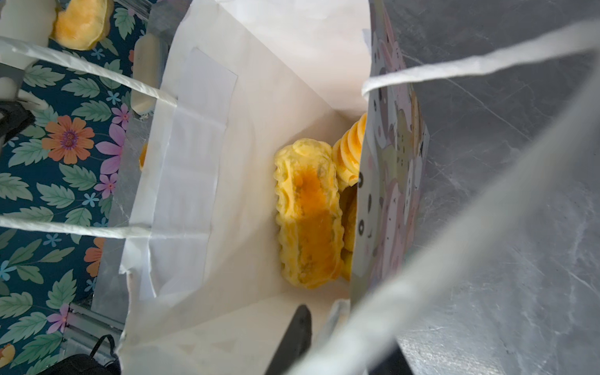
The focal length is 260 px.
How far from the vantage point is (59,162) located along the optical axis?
0.679 m

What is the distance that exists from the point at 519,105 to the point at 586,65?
76 millimetres

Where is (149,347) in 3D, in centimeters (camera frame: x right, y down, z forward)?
(-8.3, 8.3, 16.7)

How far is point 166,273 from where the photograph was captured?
18.0cm

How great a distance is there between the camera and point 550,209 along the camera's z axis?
25.6 cm

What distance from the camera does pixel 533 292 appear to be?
0.852 feet

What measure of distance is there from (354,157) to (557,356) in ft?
0.915

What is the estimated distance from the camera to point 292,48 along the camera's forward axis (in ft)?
0.635

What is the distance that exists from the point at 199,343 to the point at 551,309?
1.085 feet

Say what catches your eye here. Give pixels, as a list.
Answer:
- cord handle (512, 192)

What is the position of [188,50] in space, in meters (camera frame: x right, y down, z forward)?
(-0.067, -0.079, 0.166)

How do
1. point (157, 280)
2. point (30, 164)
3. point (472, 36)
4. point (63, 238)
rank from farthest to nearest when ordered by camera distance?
1. point (63, 238)
2. point (30, 164)
3. point (472, 36)
4. point (157, 280)

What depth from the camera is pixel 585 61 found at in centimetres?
24.9

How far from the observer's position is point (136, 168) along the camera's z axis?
661 millimetres

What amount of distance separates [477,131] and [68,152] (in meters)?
0.851

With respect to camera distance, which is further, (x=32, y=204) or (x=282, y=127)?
(x=32, y=204)

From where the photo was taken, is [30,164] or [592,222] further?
[30,164]

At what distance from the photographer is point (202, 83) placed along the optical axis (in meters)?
0.177
